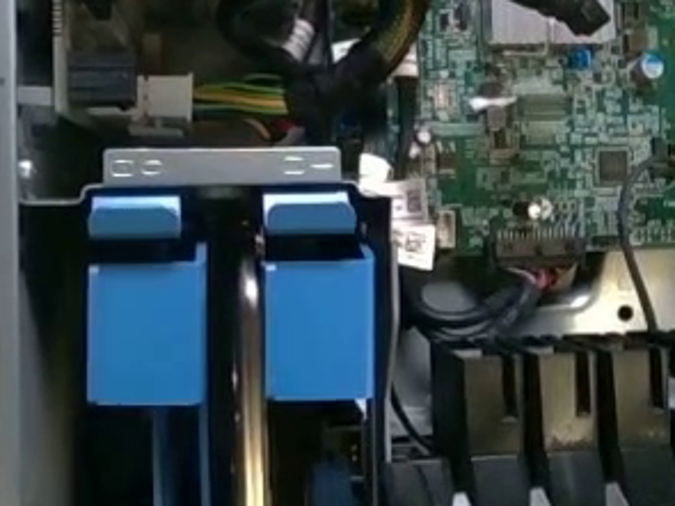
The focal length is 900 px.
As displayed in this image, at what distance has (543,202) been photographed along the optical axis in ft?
1.05

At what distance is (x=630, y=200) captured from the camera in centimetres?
32.4

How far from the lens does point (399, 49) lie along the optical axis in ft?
0.78

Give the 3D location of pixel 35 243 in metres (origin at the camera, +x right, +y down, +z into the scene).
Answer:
(-0.055, -0.002, 0.161)

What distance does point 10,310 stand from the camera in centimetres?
15.1

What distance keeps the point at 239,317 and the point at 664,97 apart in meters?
0.21

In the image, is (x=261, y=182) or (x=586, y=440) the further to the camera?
(x=586, y=440)

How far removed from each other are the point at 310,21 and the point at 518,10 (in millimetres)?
72

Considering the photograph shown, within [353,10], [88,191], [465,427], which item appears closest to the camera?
[88,191]

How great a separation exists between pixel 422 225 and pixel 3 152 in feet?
0.45

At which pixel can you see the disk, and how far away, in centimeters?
[319,323], 17.3 centimeters

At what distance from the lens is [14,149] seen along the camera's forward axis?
0.15 metres

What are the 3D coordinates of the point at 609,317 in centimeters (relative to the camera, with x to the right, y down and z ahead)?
(10.1, 2.3, 34.4)

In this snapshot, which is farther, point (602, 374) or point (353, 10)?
point (353, 10)

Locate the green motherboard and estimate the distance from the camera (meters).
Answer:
(664,51), 0.324 meters

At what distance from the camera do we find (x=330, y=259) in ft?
0.56

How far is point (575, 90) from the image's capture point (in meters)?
0.32

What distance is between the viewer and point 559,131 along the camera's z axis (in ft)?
1.05

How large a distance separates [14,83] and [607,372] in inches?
6.79
